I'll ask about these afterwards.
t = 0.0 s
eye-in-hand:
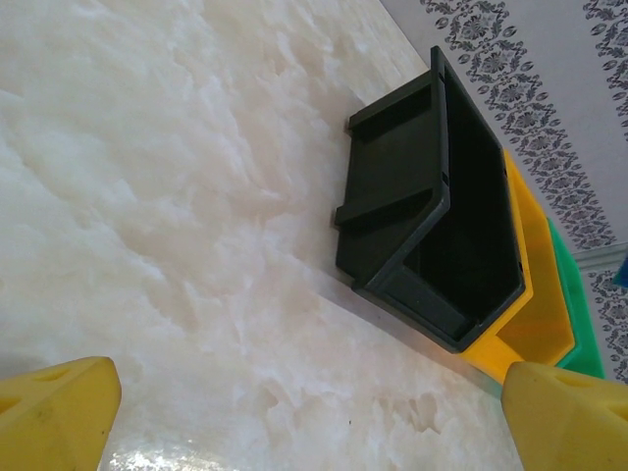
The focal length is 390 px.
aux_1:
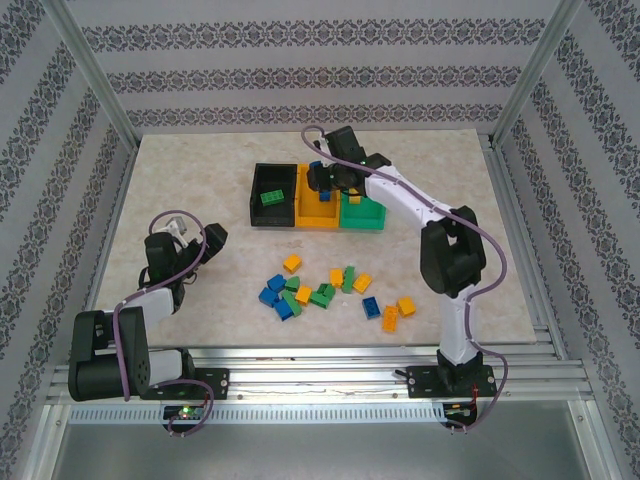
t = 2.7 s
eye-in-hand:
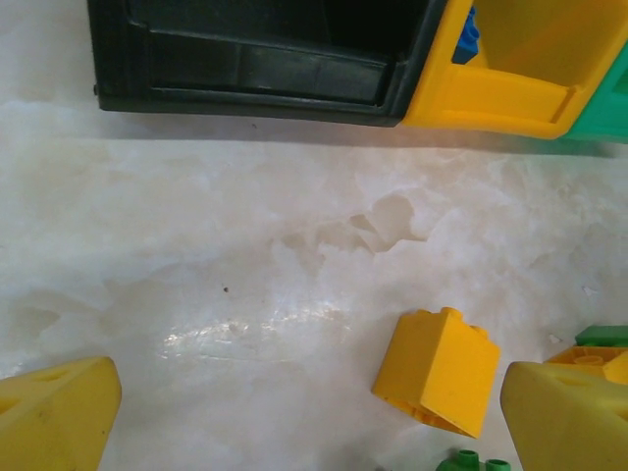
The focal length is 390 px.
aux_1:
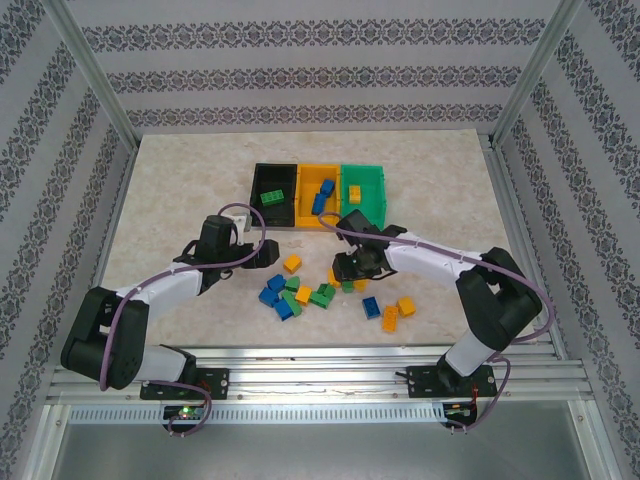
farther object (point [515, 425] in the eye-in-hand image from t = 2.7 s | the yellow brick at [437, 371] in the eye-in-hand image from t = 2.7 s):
the yellow brick at [437, 371] in the eye-in-hand image from t = 2.7 s
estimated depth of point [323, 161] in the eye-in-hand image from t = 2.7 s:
0.185 meters
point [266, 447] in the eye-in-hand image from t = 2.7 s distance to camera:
0.144 meters
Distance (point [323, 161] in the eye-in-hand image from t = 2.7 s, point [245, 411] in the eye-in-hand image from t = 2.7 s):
0.114 meters
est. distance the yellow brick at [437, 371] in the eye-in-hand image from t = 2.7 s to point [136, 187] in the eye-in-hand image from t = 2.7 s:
0.134 meters
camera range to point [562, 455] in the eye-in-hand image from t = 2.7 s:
0.073 meters
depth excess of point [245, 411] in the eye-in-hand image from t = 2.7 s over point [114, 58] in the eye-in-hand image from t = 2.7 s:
0.032 meters
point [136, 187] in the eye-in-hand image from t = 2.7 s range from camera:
0.146 meters
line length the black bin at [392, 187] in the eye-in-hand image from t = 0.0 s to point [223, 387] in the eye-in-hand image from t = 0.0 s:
0.143 meters
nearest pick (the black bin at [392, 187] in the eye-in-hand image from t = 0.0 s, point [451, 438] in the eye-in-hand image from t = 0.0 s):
the black bin at [392, 187] in the eye-in-hand image from t = 0.0 s
